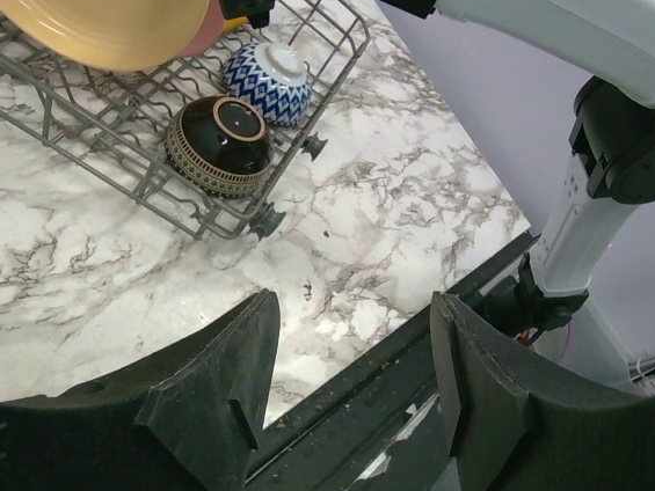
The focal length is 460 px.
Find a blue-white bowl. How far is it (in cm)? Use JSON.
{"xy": [267, 73], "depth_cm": 53.1}
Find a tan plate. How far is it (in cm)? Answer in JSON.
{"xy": [109, 15], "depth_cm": 37.8}
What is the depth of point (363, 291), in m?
0.538
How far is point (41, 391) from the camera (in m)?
0.317
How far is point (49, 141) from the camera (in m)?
0.388
